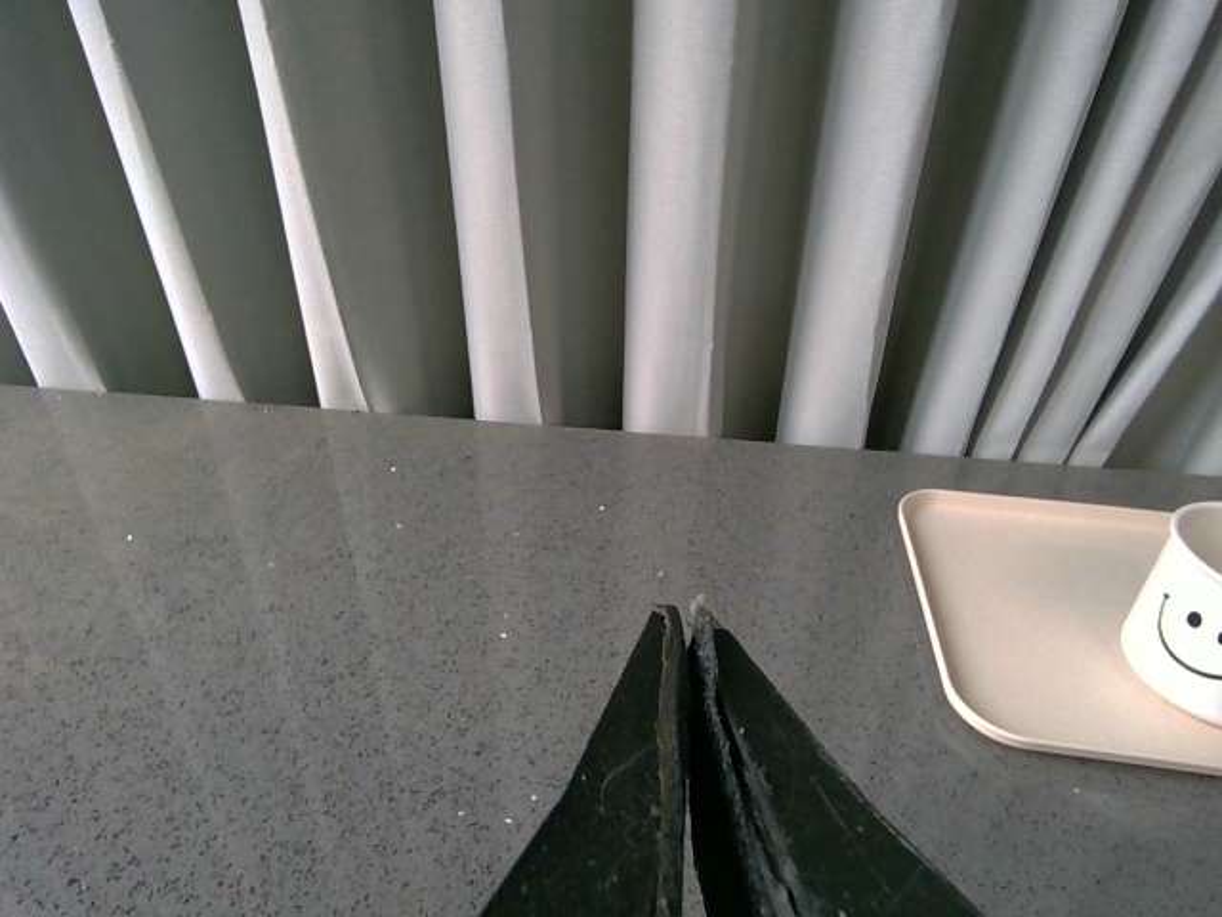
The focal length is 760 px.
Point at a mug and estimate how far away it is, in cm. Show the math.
Position in the image: (1173, 625)
Endpoints: (1171, 518), (1171, 702)
Span in the image = 702 - 518 = 184 px
True span ≈ 9.8 cm
Depth = focal length × true span / span in the image = 760 × 9.8 / 184 = 40.5 cm
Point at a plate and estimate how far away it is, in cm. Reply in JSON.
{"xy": [1028, 583], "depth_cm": 48.7}
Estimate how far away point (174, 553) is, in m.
0.50
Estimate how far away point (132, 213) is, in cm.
63.1
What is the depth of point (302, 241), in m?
0.56
